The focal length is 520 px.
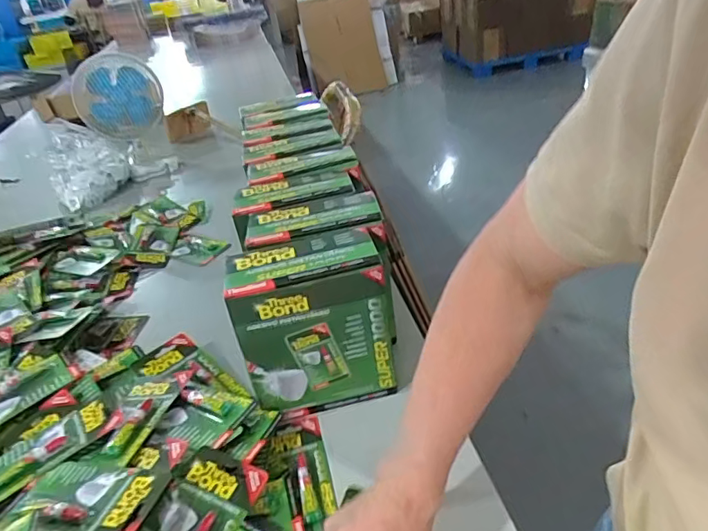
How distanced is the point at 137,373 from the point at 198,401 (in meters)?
0.13

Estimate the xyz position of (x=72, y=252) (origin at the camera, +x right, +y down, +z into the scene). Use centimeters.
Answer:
(-54.4, -2.5, 101.6)

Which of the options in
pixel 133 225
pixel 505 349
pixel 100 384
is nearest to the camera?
pixel 505 349

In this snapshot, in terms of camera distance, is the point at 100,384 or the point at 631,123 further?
the point at 100,384

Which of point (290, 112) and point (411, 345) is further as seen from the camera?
point (411, 345)

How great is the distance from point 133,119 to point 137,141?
5.8 cm

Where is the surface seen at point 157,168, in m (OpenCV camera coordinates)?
(-0.524, -0.260, 1.403)

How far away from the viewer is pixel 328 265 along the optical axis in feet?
1.86

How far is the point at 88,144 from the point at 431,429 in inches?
48.11

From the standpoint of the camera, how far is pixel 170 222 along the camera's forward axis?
1.13 m

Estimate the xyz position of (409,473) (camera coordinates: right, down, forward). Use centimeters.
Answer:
(4.4, 16.4, 41.1)

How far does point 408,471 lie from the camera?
41.1cm

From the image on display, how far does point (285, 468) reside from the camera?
59.1 centimetres

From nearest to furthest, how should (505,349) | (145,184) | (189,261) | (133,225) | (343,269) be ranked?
(505,349)
(343,269)
(189,261)
(133,225)
(145,184)

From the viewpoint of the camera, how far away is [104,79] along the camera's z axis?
1.31m

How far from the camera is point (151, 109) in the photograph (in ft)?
4.73

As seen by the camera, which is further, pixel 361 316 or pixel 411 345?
pixel 411 345

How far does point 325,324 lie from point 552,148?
1.083 ft

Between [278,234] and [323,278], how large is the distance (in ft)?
0.38

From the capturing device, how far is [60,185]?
1329 millimetres

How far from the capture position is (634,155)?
0.829ft

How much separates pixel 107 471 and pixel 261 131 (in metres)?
0.64

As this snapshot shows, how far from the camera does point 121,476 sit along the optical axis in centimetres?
52.6
